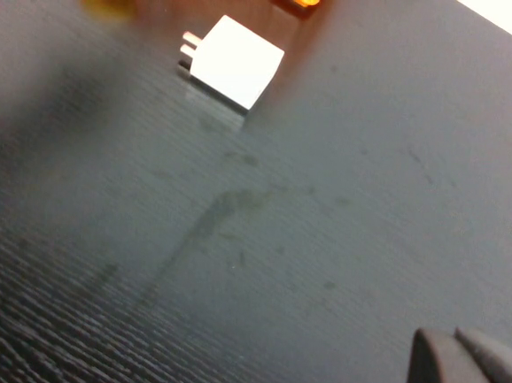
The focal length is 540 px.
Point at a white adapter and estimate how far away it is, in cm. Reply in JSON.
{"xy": [233, 61], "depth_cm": 39.3}
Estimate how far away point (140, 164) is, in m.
0.364
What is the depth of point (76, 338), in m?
0.303
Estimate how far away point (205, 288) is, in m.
0.336
